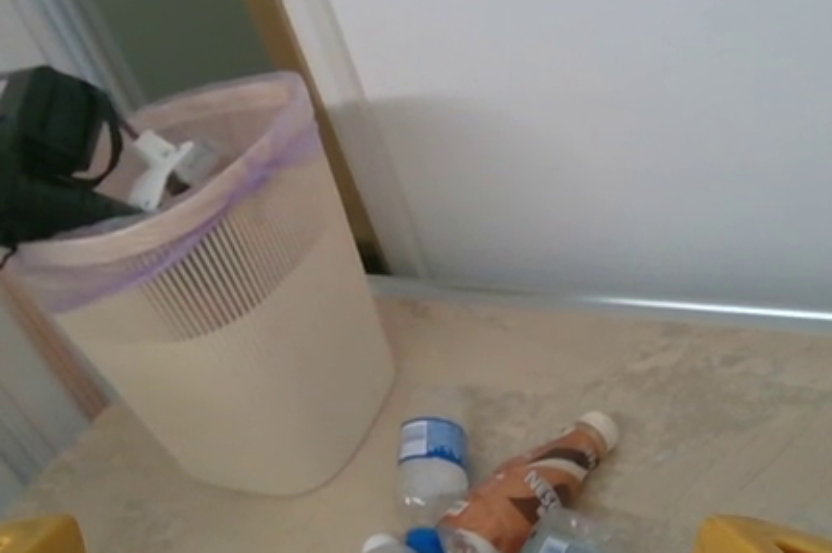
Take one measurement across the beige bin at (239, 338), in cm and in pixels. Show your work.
Real size ≈ 25.1 cm
Edges: (119, 392), (341, 205)
Size in the image = √((341 − 119)² + (392 − 205)²) = 290 px
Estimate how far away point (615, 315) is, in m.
0.727
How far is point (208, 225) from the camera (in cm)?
52.1
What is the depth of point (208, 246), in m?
0.528
